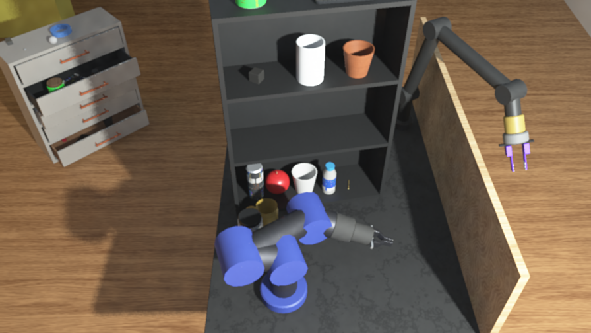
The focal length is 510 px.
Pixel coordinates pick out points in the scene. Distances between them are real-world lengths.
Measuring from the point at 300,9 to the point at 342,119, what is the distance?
0.514 metres

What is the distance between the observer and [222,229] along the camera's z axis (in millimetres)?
1652

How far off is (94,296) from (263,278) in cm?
128.6

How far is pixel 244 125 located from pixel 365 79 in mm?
430

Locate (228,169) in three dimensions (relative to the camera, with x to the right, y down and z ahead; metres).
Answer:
(-0.242, 0.011, 1.849)

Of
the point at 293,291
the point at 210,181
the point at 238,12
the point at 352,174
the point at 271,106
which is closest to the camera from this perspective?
the point at 238,12

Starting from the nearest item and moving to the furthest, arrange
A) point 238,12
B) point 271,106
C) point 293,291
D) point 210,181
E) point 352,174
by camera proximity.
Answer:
1. point 238,12
2. point 293,291
3. point 271,106
4. point 352,174
5. point 210,181

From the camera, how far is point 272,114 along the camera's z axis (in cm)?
161.9

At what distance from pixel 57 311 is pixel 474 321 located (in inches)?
73.17

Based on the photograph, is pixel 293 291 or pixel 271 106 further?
pixel 271 106

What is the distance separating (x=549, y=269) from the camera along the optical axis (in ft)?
8.224

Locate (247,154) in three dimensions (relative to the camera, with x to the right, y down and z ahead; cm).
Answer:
(-14.7, -3.7, 154.5)

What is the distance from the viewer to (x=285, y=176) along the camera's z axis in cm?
171.1

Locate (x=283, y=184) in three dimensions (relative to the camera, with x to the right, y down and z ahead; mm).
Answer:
(-38, 60, 1702)

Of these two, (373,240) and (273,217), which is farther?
(273,217)

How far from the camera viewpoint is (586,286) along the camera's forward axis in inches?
95.95

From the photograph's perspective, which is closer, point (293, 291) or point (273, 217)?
point (293, 291)

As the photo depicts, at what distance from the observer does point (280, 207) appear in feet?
5.590

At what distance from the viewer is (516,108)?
1506 mm

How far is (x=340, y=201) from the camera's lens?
1.730 meters

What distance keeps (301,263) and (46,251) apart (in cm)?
181.4

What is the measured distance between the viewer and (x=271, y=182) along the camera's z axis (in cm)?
169.9

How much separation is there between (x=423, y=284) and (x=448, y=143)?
462mm
